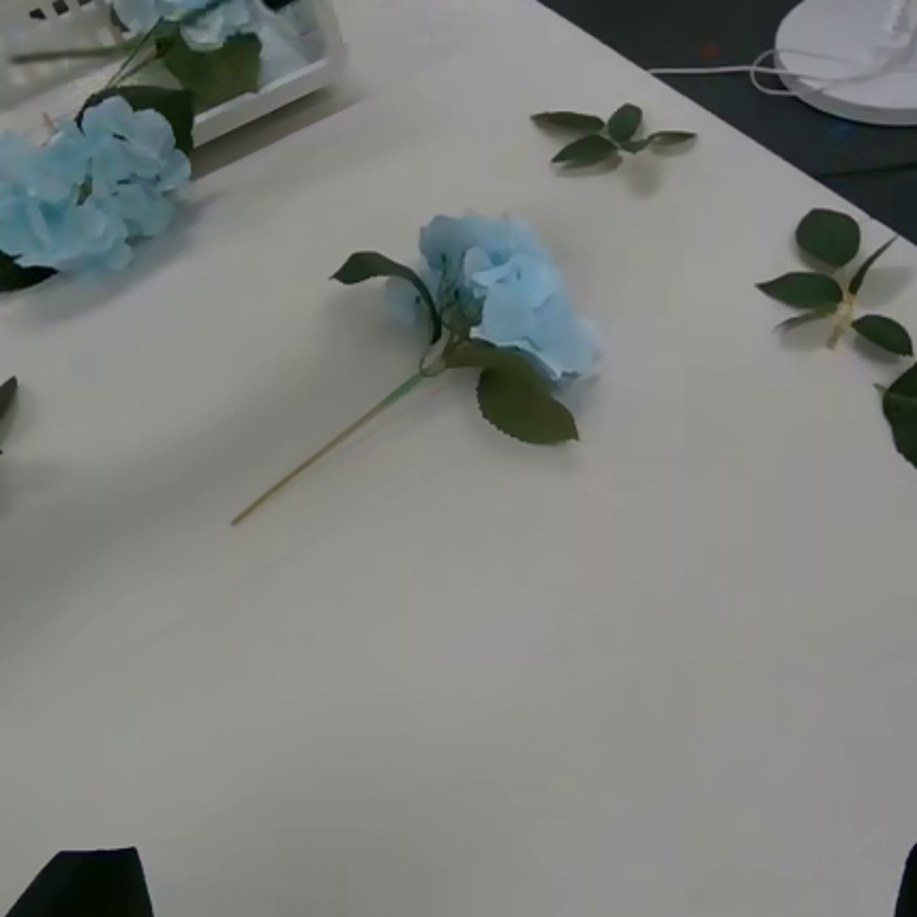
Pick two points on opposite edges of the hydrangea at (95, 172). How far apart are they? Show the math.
Physical size ≈ 13.0 cm
Endpoints: (95, 108), (95, 271)
Size in pixels = 271 - 108 = 163 px
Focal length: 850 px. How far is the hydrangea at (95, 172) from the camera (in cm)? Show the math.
Distance = focal length × physical size / size in pixels = 850 × 13.0 / 163 = 67.8 cm
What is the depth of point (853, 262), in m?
0.607
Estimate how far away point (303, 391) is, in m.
0.616
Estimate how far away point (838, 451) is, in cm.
52.4
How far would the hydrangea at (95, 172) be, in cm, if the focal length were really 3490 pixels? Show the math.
Distance = focal length × physical size / size in pixels = 3490 × 13.0 / 163 = 278.3 cm
